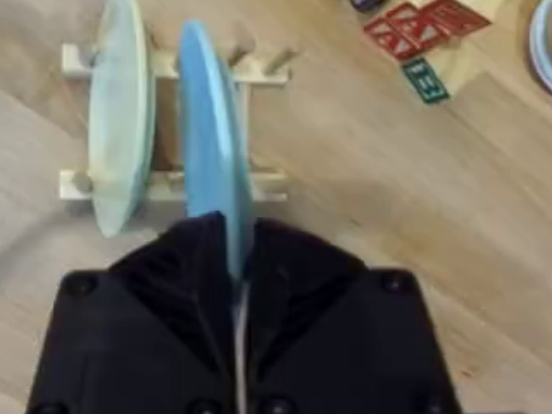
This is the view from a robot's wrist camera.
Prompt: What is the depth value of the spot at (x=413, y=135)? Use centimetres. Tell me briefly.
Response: The spot at (x=413, y=135) appears at a camera distance of 40.1cm.

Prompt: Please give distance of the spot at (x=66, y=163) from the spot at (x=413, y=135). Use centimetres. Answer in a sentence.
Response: A string stretched from the spot at (x=66, y=163) to the spot at (x=413, y=135) would measure 21.1cm.

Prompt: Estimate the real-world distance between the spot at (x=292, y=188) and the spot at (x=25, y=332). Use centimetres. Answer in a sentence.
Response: The segment joining the spot at (x=292, y=188) and the spot at (x=25, y=332) has a length of 17.2cm.

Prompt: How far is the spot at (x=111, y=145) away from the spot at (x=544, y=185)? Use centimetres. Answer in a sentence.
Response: Between the spot at (x=111, y=145) and the spot at (x=544, y=185), the distance is 28.6cm.

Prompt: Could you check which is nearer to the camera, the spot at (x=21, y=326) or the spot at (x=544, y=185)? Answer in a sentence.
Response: In the comparison between the spot at (x=21, y=326) and the spot at (x=544, y=185), the closer to the camera is the spot at (x=21, y=326).

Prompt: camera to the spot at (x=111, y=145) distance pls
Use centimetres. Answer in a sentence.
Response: In camera coordinates, the spot at (x=111, y=145) has a depth of 30.2cm.

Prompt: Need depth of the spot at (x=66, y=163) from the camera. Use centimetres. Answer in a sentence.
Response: From where the picture was taken, the spot at (x=66, y=163) is about 34.3cm away.

